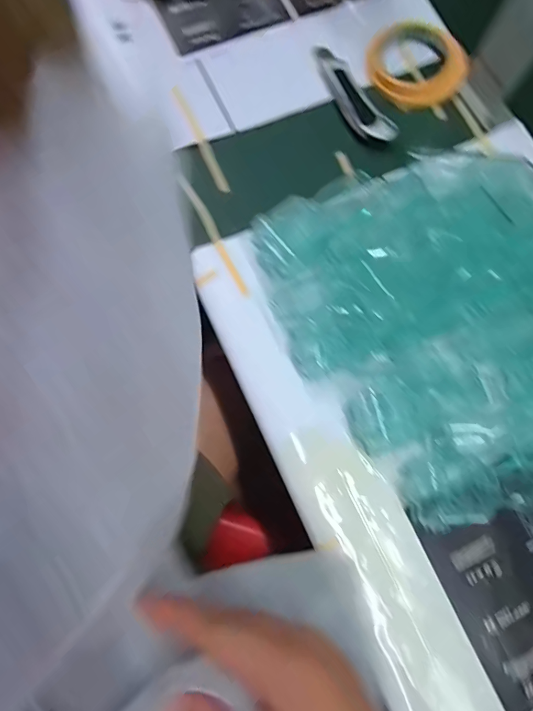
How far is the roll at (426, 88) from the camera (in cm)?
46.2
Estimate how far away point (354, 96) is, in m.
0.445
